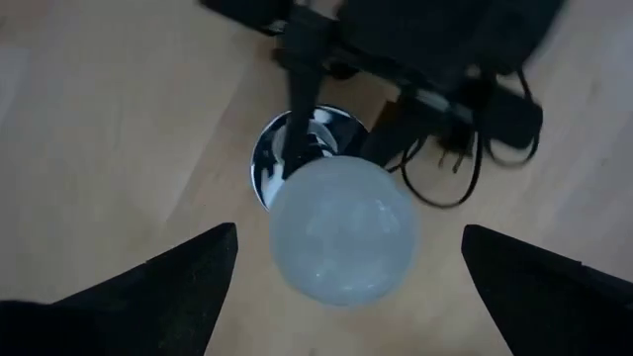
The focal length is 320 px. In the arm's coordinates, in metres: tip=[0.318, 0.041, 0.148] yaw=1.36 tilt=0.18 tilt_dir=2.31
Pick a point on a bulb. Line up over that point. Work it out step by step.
Bulb: pixel (343, 214)
Spot straight below the gripper: (311, 160)
Error right in the image ≈ 0.002 m
Error up in the image ≈ -0.002 m
Image right, in the arm's axes = (cos(yaw), sin(yaw)) = (cos(1.36), sin(1.36)) = (0.209, 0.978)
Image up, in the arm's axes = (-sin(yaw), cos(yaw)) = (-0.978, 0.209)
Move = error right · image right + error up · image up = 0.002 · (0.209, 0.978) + (-0.002) · (-0.978, 0.209) = (0.002, 0.002) m
Goal = tip + move = (0.318, 0.041) + (0.002, 0.002) = (0.320, 0.043) m
Distance to move = √(0.002² + 0.002²) = 0.003 m
Already lined up (within 0.02 m)? 0.003 < 0.02, so yes
